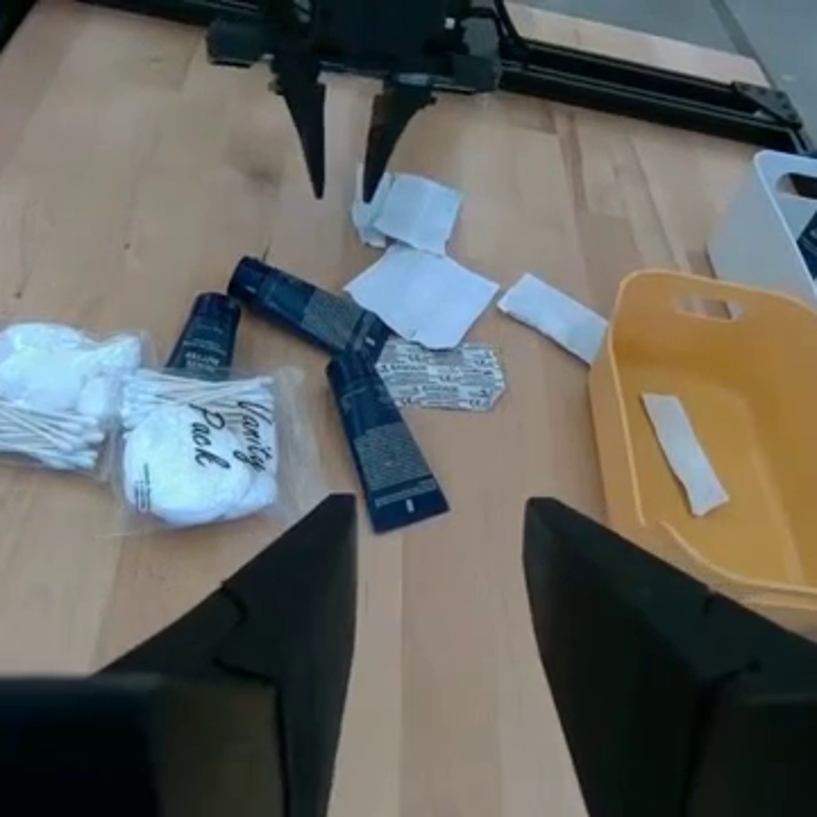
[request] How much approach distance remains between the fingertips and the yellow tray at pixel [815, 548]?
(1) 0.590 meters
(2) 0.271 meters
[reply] 2
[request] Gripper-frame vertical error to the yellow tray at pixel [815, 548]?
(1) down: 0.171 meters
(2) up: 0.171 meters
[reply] 1
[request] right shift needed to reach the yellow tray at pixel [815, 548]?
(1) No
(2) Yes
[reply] 2
